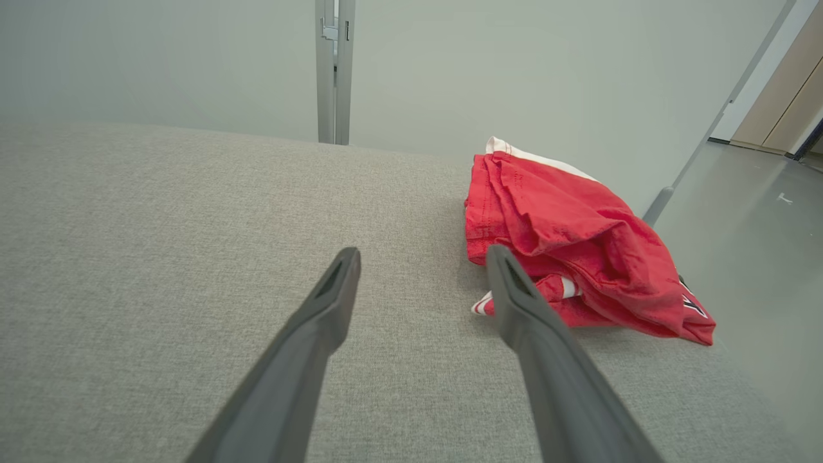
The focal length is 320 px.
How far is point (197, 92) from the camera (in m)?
0.67
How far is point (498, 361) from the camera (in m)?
0.21
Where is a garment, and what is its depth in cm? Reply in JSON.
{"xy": [593, 256], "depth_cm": 20.7}
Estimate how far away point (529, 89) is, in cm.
71.1
